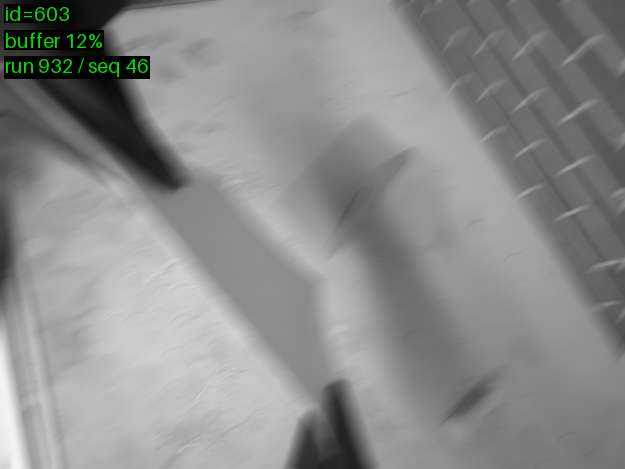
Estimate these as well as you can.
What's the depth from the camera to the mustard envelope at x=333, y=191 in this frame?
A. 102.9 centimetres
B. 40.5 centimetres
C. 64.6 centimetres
B
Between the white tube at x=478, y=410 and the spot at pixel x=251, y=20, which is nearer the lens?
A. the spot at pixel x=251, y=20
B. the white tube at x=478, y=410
B
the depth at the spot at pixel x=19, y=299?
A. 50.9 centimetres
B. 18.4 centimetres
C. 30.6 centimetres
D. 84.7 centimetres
C
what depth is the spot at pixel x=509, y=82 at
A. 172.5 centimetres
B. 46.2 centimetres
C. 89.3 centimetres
B
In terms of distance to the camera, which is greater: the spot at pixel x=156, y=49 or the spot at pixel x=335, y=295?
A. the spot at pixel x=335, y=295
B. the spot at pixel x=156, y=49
B
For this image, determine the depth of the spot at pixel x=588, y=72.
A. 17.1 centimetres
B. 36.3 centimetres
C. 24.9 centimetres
B
